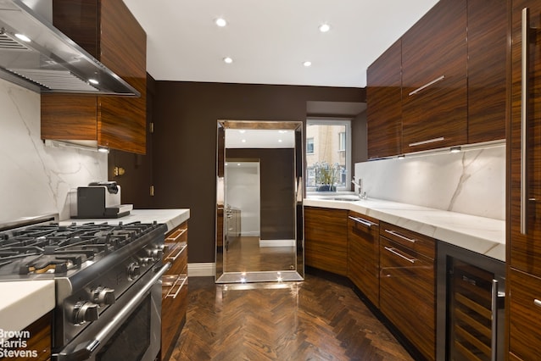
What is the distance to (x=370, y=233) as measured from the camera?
236cm

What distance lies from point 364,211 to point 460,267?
1.10m

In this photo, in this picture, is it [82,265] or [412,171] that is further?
[412,171]

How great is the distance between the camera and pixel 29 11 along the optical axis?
2.69 feet

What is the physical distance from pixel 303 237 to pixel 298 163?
0.95 m

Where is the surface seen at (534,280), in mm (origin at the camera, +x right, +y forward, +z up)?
(934, 926, -356)

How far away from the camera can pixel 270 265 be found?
348cm

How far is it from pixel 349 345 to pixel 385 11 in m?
2.49

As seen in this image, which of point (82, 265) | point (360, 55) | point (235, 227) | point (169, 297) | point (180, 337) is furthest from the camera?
point (235, 227)

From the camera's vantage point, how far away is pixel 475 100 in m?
1.56

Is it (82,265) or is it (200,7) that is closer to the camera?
(82,265)

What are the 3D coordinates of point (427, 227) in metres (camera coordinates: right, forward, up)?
(0.94, 1.56, -0.28)

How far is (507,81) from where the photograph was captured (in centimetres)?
102

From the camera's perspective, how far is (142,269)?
1.25 meters

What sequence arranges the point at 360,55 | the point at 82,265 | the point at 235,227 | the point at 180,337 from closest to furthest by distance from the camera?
the point at 82,265 < the point at 180,337 < the point at 360,55 < the point at 235,227

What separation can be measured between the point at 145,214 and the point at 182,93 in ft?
6.20

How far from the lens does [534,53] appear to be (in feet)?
3.02

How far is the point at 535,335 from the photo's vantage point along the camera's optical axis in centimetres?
92

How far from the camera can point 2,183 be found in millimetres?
1338

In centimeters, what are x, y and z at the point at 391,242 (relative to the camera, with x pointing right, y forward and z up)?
(93, 201, -48)

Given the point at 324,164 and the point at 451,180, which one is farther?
the point at 324,164

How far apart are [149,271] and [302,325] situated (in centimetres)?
142

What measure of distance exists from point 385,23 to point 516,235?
6.09 ft
